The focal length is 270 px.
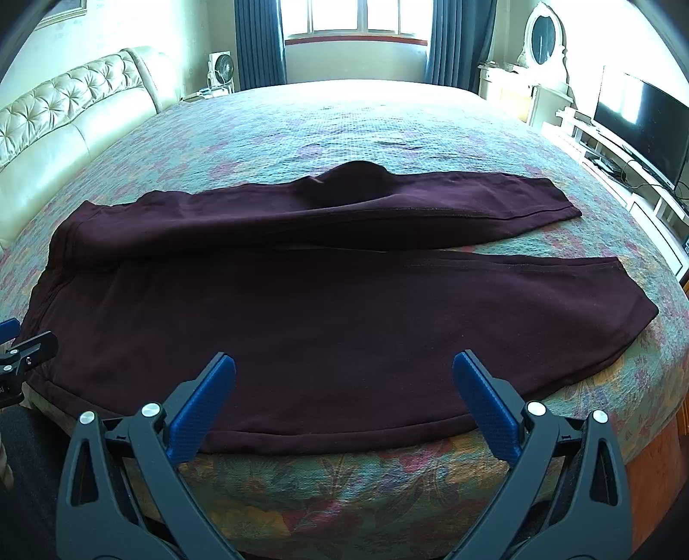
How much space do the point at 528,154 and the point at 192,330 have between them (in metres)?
0.657

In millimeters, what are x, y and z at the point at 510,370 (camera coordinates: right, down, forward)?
(117, 65, 152)

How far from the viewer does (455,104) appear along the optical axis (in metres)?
0.704

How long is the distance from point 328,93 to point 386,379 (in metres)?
0.958

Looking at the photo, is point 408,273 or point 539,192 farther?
point 539,192

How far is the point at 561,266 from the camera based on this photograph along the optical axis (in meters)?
0.210

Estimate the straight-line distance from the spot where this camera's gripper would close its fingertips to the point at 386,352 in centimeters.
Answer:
4.7

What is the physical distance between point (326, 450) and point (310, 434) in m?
0.013

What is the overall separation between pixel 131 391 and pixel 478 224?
334 mm

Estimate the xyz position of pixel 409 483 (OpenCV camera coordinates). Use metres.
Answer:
(0.038, 0.117, 0.115)

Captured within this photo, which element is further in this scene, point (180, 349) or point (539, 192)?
point (539, 192)

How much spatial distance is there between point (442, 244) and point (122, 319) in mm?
299

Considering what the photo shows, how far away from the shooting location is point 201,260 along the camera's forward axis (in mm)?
211

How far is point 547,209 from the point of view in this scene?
275 mm

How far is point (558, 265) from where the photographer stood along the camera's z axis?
0.211 meters

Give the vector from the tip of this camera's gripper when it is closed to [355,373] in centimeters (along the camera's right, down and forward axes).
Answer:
(0.6, 2.2, 2.6)

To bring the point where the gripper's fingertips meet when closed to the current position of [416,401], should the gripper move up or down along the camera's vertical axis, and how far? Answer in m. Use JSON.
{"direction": "down", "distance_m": 0.038}

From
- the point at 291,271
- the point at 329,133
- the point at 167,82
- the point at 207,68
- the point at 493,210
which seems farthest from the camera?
the point at 207,68

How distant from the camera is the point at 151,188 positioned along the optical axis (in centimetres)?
37.7

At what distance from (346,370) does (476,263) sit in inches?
5.76

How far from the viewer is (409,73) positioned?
2185 millimetres

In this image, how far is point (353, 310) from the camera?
18.8 cm

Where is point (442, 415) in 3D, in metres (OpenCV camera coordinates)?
(0.060, 0.082, 0.137)

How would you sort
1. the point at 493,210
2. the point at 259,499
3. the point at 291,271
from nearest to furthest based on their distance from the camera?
1. the point at 259,499
2. the point at 291,271
3. the point at 493,210

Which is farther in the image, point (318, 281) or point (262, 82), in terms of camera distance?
point (262, 82)

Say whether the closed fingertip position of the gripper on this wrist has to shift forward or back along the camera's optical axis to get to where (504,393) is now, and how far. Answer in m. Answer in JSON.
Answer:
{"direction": "back", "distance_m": 0.057}

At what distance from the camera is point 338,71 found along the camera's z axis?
2208 millimetres
